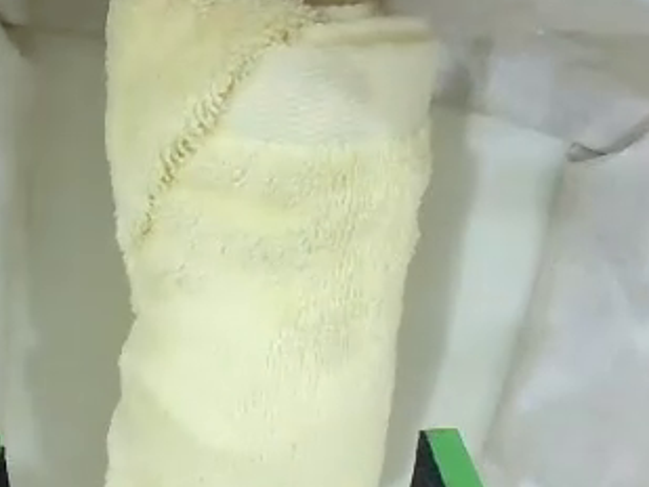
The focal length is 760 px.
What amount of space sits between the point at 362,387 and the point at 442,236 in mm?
88

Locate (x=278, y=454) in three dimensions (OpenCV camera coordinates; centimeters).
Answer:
(-1.0, 5.0, 17.3)

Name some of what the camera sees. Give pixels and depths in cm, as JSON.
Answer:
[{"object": "yellow towel", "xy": [255, 320], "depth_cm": 15.7}]

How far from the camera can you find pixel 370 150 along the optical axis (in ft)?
0.489

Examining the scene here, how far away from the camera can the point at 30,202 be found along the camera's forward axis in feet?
0.740

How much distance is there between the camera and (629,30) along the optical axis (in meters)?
0.163

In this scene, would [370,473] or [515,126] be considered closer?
[370,473]

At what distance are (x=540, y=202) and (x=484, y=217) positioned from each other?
0.78 inches

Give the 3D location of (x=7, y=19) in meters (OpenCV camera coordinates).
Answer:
(-0.090, -0.066, 0.200)

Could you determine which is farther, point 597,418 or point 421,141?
point 597,418

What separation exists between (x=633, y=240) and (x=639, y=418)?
2.21 inches

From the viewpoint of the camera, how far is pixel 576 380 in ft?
0.799

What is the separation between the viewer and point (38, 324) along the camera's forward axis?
23.9 centimetres

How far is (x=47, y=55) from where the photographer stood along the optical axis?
212mm

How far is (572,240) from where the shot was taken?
240 mm

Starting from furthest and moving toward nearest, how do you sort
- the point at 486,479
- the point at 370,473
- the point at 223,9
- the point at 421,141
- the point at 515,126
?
the point at 486,479
the point at 515,126
the point at 370,473
the point at 421,141
the point at 223,9

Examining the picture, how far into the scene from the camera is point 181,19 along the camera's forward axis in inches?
5.56
